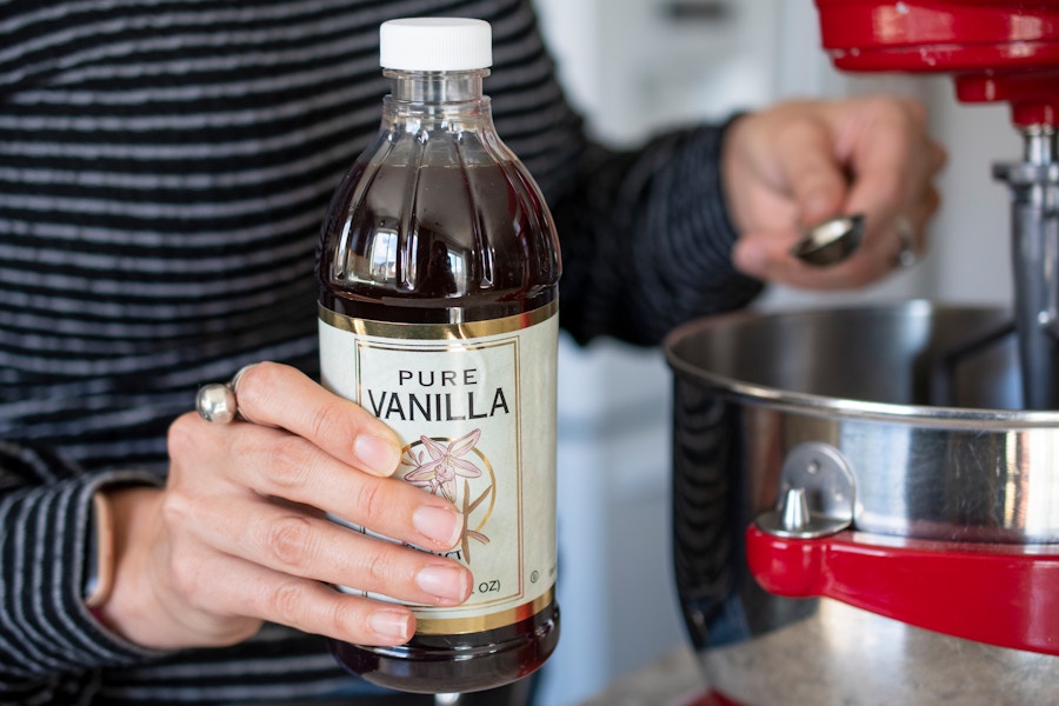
length estimate for the vanilla extract bottle seen at column 454, row 352 (cm)	19.2
the metal measuring spoon seen at column 830, row 240 depth (from camera) (cm)	72.9
width of the vanilla extract bottle seen at column 454, row 352 (cm)	6.6
the bottle label seen at column 466, row 444 est. width (cm)	6.9
